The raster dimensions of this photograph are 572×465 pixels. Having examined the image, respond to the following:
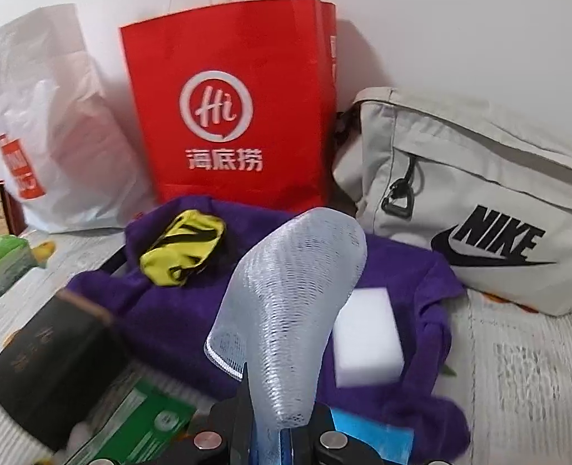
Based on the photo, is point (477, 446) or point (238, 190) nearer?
point (477, 446)

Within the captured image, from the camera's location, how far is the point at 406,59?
38.9 centimetres

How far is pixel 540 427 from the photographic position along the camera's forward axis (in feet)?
0.643

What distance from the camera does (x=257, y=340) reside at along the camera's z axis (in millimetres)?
98

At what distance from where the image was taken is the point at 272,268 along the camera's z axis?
0.105 meters

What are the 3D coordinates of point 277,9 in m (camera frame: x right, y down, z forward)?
(-0.006, -0.223, 0.288)

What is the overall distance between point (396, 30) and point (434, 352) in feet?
1.247

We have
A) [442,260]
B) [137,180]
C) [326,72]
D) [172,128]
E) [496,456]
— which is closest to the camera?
[496,456]

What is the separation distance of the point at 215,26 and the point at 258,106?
10.1 cm

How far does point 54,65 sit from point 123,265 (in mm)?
263

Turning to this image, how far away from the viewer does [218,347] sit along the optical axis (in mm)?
132

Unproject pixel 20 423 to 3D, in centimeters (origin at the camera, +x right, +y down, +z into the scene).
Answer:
(-18.7, 12.5, 15.7)

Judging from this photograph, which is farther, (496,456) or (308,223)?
(496,456)

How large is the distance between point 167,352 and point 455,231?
0.281 metres

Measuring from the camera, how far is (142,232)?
377 mm

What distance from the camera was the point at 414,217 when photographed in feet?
1.067

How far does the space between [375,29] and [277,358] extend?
43.2 cm

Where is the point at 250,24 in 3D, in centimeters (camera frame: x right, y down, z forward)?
(-3.2, -21.3, 30.0)

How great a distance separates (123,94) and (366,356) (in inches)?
20.50

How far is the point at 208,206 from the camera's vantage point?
1.368ft

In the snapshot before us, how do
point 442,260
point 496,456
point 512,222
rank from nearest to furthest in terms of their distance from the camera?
point 496,456 < point 512,222 < point 442,260

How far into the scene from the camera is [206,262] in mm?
347

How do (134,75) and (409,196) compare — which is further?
(134,75)
